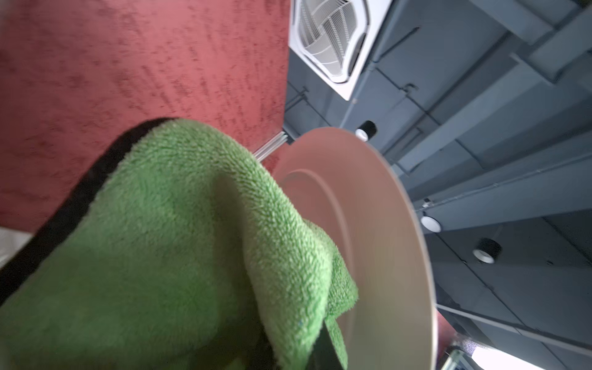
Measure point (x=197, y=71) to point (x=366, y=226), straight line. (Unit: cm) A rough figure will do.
44
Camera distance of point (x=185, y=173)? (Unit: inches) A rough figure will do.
3
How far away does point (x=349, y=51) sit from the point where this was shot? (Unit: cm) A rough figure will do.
178
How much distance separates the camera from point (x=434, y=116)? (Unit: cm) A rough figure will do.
241
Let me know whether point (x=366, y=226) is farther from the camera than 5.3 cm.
yes
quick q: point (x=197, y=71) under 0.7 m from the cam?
yes
